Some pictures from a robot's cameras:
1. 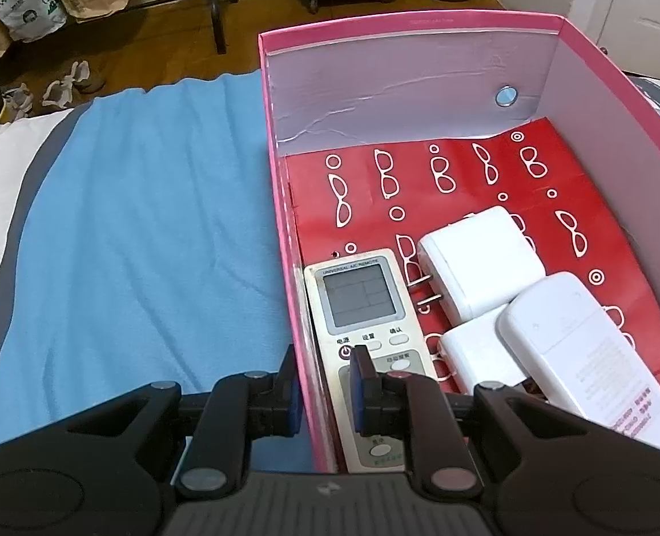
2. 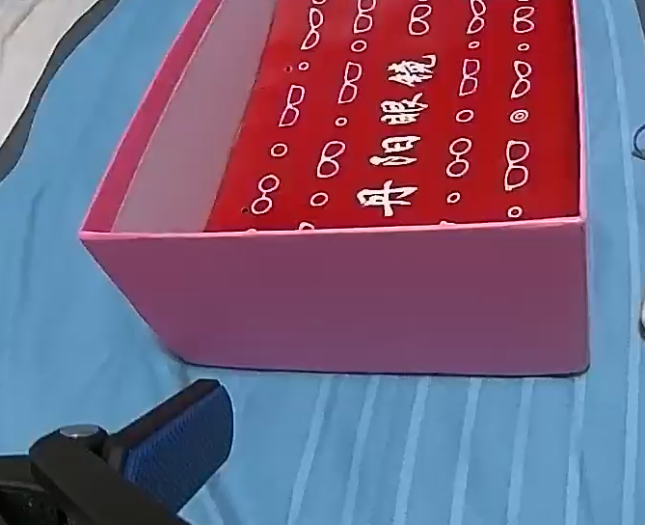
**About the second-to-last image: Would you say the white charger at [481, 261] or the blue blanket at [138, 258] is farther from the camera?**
The blue blanket.

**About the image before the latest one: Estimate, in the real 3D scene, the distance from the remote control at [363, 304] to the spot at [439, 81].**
6.2 inches.

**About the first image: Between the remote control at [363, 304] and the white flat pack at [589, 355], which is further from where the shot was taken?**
The remote control.

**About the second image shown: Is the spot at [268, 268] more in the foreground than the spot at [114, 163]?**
Yes.

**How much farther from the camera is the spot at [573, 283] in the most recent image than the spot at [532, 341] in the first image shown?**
2.7 inches.

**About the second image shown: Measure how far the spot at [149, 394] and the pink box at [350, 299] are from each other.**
5.9 inches.

